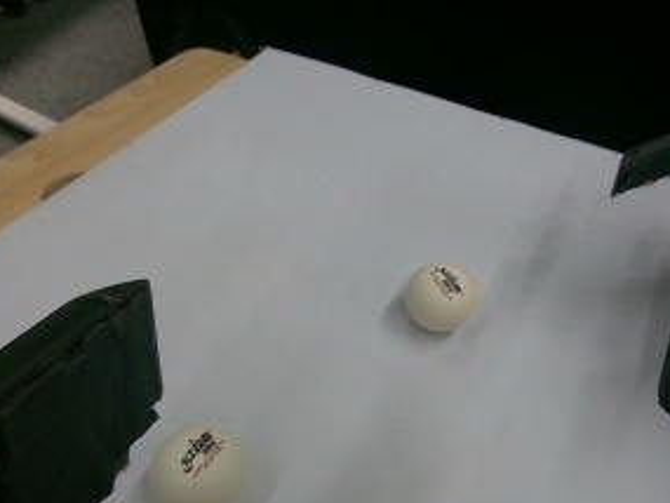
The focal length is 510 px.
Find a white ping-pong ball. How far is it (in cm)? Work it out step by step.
Location: (198, 464)
Edge pixels: (149, 473), (243, 473)
Apparent size = 243 − 149 = 94 px
True size ≈ 3.8 cm
Distance = focal length × true size ÷ apparent size = 510 × 3.8 ÷ 94 = 20.6 cm
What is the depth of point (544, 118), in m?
0.800
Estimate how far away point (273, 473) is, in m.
0.244
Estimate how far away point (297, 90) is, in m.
0.476
